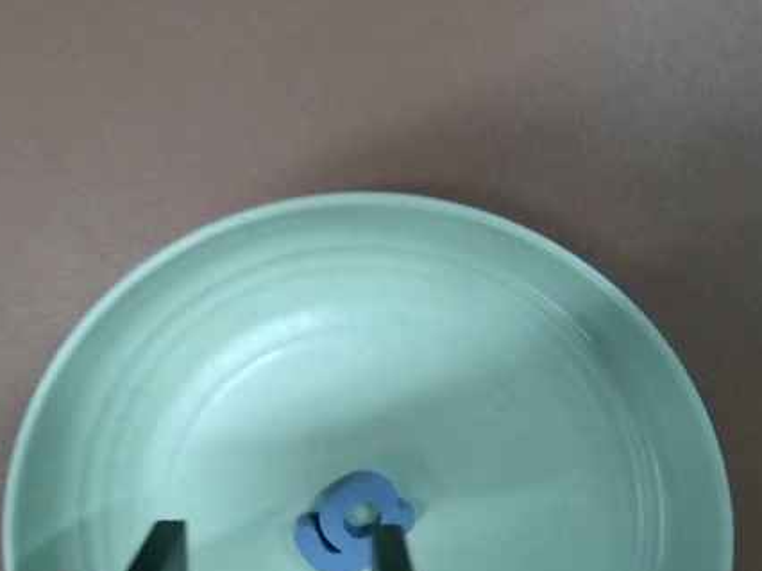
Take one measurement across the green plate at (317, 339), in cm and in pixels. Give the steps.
True size ≈ 19.1 cm
Edges: (5, 499), (710, 429)
Size in pixels = √((710 - 5)² + (499 - 429)²) = 708 px
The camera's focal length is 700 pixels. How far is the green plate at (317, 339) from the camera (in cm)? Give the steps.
Distance = focal length · true size / size in pixels = 700 · 19.1 / 708 = 18.9 cm
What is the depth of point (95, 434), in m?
0.206
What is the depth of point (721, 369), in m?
0.207
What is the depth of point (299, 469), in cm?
21.1
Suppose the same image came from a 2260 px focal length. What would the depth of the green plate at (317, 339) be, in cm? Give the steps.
Distance = focal length · true size / size in pixels = 2260 · 19.1 / 708 = 61.0 cm
